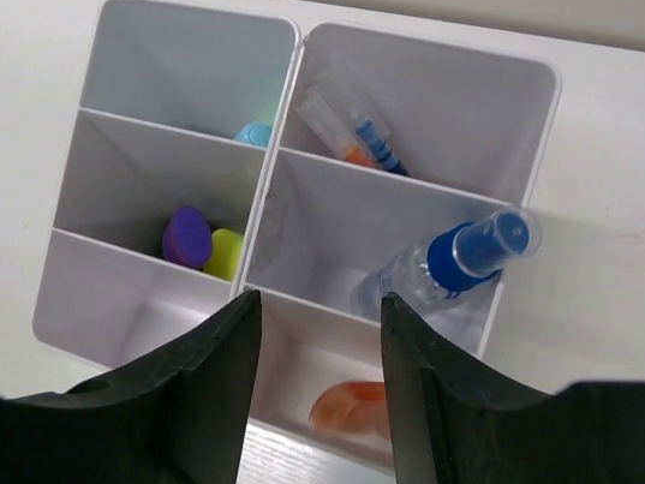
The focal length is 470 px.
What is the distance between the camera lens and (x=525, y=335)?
9.94 inches

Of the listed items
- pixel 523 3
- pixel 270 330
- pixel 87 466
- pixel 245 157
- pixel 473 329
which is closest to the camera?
pixel 87 466

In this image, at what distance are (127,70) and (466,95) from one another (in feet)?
0.511

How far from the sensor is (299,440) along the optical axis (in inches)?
7.24

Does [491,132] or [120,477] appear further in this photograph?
[491,132]

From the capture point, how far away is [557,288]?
10.26 inches

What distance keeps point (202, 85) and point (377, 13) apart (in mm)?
193

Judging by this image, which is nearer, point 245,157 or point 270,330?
point 245,157

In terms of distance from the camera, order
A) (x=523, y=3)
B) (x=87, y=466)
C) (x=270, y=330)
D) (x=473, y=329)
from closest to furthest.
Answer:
(x=87, y=466) < (x=473, y=329) < (x=270, y=330) < (x=523, y=3)

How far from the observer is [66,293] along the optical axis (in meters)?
0.227

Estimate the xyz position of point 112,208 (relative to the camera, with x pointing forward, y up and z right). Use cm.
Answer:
(24.3, 1.7, -10.7)

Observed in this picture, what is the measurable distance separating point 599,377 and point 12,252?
1.201 feet

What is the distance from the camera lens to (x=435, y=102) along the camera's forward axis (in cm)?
19.5

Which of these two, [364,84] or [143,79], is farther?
[143,79]

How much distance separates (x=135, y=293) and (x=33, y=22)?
0.988ft

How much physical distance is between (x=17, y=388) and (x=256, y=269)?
190mm

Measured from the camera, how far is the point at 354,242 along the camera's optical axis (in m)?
0.239

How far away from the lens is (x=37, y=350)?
0.287 metres

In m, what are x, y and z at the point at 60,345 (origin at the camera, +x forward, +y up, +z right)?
(0.219, -0.048, -0.121)

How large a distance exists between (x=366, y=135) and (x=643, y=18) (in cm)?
23.8

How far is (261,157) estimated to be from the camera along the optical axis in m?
0.190

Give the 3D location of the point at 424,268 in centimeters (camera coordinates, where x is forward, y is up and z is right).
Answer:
(18.0, -1.0, 3.9)

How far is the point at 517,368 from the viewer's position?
24.6 cm
